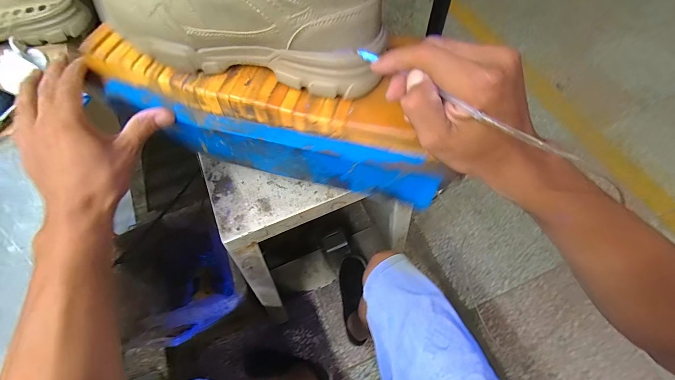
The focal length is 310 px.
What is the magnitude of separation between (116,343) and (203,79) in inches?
9.62

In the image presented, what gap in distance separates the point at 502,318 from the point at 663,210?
0.803m

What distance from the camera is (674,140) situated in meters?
1.220

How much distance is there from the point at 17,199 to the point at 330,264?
2.516ft

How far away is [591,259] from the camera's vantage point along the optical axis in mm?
246

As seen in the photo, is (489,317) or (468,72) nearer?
(468,72)

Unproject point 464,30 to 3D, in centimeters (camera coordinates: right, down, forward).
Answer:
(65.2, -81.7, 160.4)

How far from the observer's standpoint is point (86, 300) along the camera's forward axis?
0.230 m

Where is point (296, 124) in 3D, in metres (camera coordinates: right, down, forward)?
(-0.041, -0.065, 0.311)

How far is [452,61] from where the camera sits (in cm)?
19.9

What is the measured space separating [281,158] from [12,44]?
0.473m

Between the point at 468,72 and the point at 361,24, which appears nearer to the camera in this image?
the point at 468,72

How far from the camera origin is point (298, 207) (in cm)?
42.4

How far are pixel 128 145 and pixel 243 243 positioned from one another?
0.184 m

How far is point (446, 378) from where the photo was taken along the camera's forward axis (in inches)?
16.73

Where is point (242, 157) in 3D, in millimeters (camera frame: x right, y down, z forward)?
(-115, -40, 376)

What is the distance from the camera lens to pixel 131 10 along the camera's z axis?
27.7 cm

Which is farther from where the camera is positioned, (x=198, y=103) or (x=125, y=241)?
(x=125, y=241)

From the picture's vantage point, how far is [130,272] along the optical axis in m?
0.762

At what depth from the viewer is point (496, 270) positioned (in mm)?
1024

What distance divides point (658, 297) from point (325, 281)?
87.2cm

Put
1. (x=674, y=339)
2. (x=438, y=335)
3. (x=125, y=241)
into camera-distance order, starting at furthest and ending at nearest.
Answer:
1. (x=125, y=241)
2. (x=438, y=335)
3. (x=674, y=339)

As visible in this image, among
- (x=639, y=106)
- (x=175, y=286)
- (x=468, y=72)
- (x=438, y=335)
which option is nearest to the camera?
(x=468, y=72)
